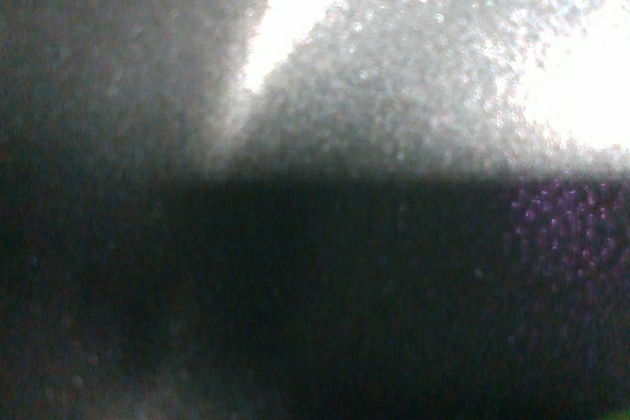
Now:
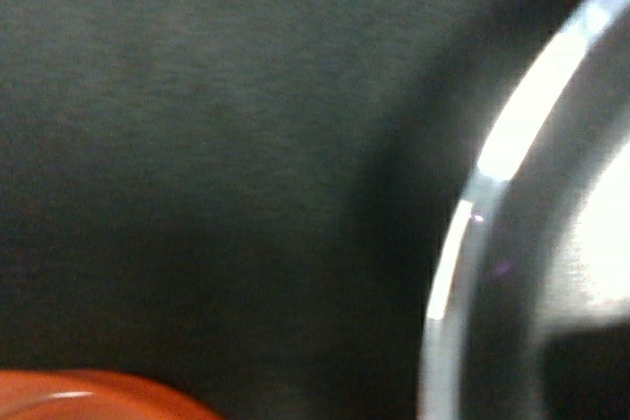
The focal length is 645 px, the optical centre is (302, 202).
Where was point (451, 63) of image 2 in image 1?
out of view
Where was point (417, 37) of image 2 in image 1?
out of view
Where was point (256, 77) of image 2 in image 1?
out of view
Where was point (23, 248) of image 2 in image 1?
out of view
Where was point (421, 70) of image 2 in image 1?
out of view
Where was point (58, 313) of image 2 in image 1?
out of view
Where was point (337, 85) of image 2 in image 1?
out of view
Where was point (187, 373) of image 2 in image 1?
out of view
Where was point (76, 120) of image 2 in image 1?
out of view
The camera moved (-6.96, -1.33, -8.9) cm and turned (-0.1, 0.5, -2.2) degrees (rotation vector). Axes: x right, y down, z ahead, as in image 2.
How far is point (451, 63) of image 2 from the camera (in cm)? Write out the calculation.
In image 1: out of view, so can't triangulate
Depth ≈ 15.6 cm
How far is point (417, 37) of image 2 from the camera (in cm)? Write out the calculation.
In image 1: out of view, so can't triangulate
Depth ≈ 15.6 cm
